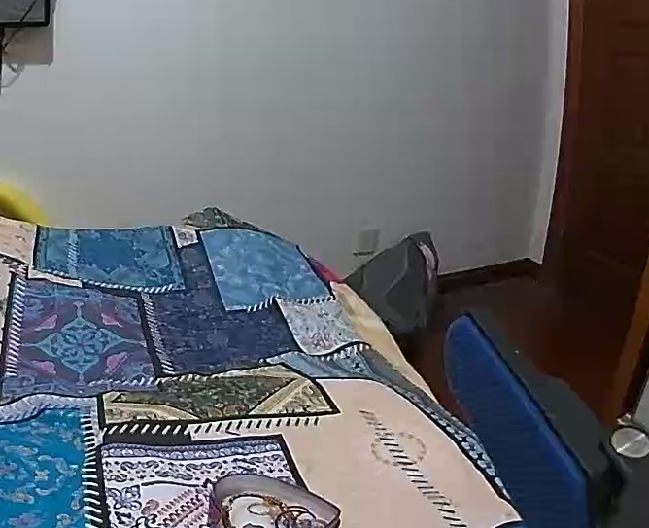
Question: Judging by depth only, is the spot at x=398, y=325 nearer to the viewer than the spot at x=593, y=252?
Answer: yes

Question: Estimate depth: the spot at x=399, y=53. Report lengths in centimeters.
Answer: Its depth is about 186 cm.

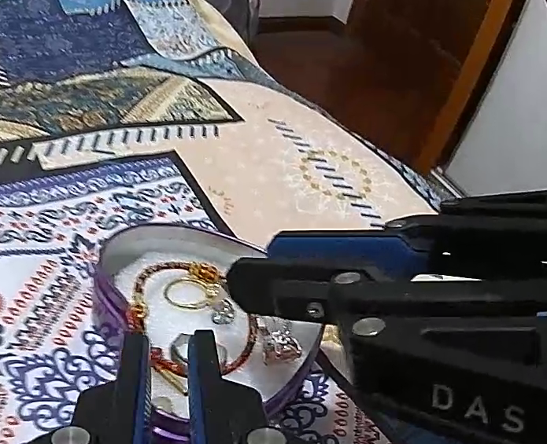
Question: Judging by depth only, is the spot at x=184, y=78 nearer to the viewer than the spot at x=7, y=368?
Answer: no

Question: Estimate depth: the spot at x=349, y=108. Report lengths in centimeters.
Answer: Its depth is about 174 cm.

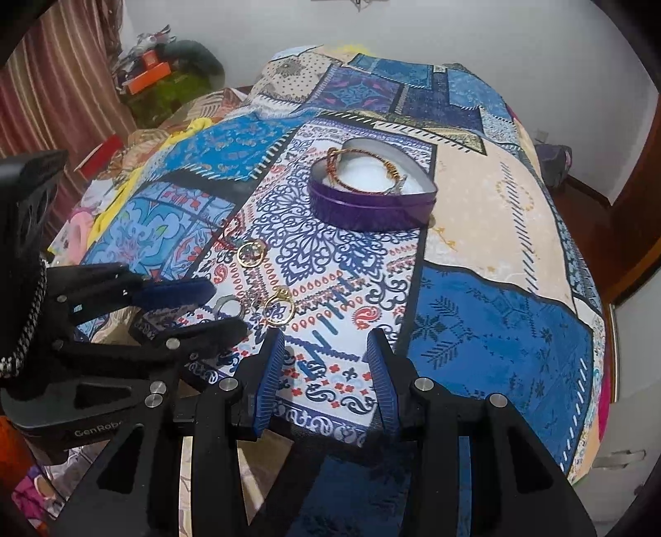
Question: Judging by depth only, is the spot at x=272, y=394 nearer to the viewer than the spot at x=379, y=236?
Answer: yes

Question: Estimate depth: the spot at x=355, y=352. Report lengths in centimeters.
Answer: Its depth is about 12 cm.

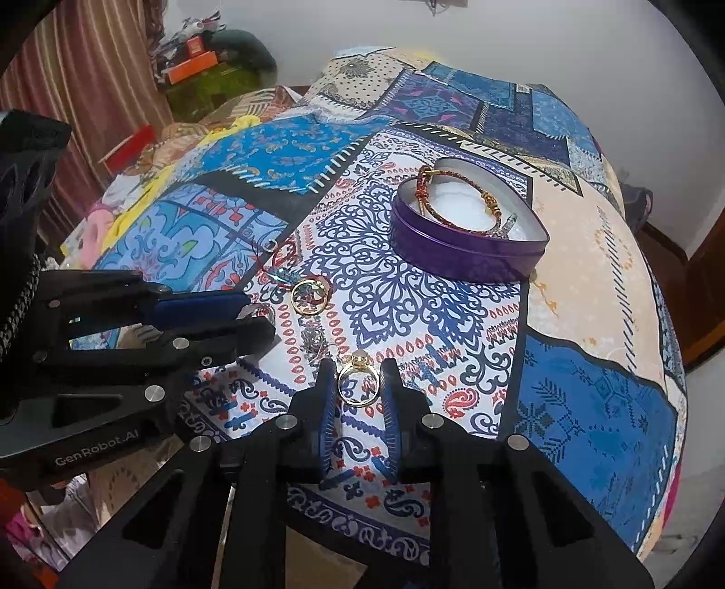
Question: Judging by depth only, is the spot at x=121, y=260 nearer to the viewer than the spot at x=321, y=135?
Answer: yes

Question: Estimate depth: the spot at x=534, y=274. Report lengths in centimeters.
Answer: Its depth is about 16 cm.

